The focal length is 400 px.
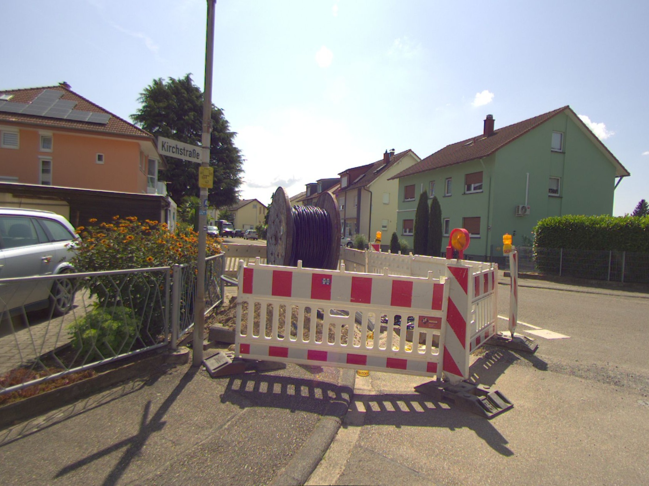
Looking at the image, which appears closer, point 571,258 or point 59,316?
point 59,316

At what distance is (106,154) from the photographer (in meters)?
26.1

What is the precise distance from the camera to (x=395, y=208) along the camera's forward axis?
34.5 m

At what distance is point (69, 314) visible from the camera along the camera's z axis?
230 inches

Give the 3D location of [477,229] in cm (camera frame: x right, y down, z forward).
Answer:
(945, -81, 2439)

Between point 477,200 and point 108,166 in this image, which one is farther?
point 108,166

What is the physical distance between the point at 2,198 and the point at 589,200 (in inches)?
1229

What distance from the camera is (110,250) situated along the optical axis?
4772mm

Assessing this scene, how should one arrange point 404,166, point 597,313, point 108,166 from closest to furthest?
1. point 597,313
2. point 108,166
3. point 404,166

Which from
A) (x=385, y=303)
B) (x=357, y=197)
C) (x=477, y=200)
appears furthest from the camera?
(x=357, y=197)

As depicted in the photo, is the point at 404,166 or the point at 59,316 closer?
the point at 59,316

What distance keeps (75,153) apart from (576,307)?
27989 millimetres

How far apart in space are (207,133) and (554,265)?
1565 centimetres

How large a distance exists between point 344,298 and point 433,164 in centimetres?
2555

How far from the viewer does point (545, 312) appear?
770 centimetres

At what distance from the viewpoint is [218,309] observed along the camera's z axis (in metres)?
5.87

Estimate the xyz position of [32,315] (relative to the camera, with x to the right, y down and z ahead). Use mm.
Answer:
(-4093, 984, 5723)

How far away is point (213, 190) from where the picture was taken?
48954mm

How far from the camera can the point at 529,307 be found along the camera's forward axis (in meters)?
8.13

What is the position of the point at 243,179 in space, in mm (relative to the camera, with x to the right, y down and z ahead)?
(-10636, -8087, 53019)

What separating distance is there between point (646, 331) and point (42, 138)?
30559mm

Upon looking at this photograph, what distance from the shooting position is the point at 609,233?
14.4 meters

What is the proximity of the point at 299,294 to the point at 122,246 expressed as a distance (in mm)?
2144
